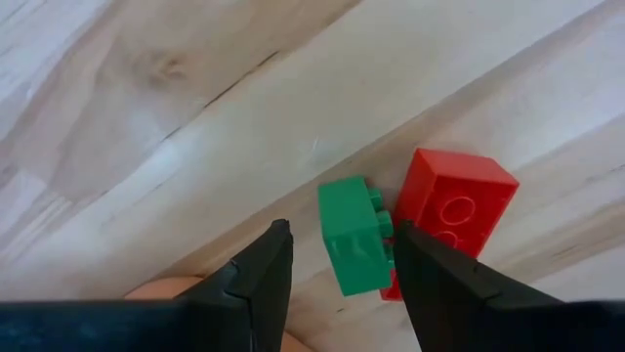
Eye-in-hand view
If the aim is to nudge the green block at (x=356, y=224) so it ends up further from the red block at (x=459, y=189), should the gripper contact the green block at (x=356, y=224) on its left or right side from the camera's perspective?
right
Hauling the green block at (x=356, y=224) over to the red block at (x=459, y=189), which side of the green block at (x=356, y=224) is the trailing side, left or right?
left
